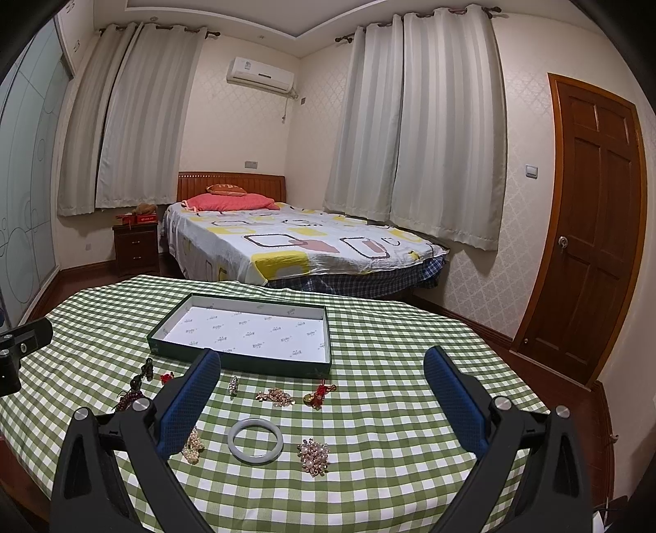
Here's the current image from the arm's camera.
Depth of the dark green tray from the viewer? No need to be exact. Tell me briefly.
The range from the camera to the dark green tray is 0.38 metres.
